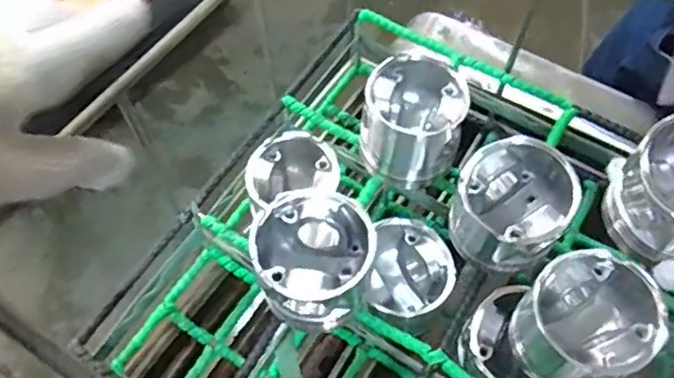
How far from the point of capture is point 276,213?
48.5cm

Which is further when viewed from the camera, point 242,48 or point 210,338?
point 242,48

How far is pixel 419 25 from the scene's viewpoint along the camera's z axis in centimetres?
81.1

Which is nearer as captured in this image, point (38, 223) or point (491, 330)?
point (491, 330)

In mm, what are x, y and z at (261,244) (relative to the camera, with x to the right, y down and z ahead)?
(-63, 46, 502)

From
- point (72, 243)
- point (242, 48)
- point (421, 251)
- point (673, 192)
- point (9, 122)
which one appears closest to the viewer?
point (9, 122)

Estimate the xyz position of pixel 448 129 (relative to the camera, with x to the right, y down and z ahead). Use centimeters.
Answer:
(9.6, -5.1, 51.7)

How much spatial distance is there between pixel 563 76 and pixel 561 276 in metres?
0.360

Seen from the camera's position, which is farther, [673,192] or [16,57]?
[673,192]

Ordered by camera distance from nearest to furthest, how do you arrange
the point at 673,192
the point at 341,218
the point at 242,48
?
the point at 673,192 < the point at 341,218 < the point at 242,48

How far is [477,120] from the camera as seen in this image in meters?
0.726

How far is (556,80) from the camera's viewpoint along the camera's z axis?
0.728 metres

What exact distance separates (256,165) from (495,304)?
26.7 cm

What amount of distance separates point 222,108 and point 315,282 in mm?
1249

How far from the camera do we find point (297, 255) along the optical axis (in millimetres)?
509

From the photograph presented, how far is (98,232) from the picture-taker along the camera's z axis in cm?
144.8

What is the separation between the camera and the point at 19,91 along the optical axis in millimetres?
272

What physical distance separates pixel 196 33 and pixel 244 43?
133mm

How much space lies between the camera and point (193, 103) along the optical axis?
1.602 meters

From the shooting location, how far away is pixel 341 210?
1.585ft

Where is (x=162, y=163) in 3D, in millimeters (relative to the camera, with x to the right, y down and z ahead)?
(-456, -67, 1582)

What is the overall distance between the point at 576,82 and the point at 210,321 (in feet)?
1.675

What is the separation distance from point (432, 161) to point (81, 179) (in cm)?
32.2
